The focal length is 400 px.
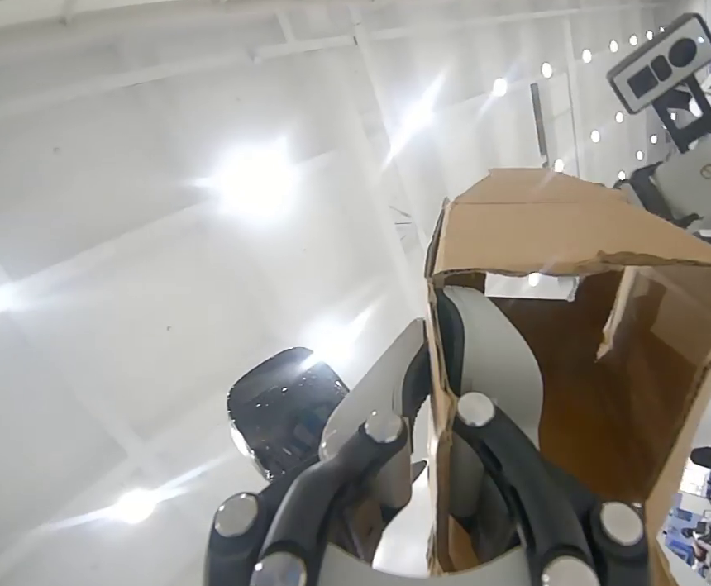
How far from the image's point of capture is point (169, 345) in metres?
3.387

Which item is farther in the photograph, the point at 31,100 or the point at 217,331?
the point at 217,331

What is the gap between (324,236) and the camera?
398.5 centimetres

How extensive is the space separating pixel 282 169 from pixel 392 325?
6.313 ft

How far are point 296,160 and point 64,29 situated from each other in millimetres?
1810

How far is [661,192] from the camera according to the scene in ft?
0.744

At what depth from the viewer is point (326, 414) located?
0.537 m

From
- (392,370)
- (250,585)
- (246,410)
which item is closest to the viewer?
(250,585)

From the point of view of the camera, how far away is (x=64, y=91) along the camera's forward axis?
2861mm

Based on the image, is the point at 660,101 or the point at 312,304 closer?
the point at 660,101

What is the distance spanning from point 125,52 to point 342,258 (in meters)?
2.315

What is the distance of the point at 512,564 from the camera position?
0.056 metres

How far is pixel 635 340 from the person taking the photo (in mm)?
140

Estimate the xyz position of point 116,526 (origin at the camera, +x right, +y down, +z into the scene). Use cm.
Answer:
(-193.9, 189.5, 330.5)

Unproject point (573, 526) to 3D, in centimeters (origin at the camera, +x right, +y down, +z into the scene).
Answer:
(3.6, 3.9, 5.8)

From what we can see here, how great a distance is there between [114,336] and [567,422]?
3.581m

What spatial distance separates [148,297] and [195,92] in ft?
5.396

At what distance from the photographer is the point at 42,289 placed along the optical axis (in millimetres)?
2943

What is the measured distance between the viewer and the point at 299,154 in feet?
12.528

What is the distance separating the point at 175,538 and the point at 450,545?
4294 mm

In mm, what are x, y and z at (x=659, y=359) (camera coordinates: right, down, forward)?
(108, 23, 123)

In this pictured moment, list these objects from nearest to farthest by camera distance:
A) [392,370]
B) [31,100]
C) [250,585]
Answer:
[250,585], [392,370], [31,100]

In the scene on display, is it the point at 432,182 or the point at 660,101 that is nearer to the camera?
the point at 660,101
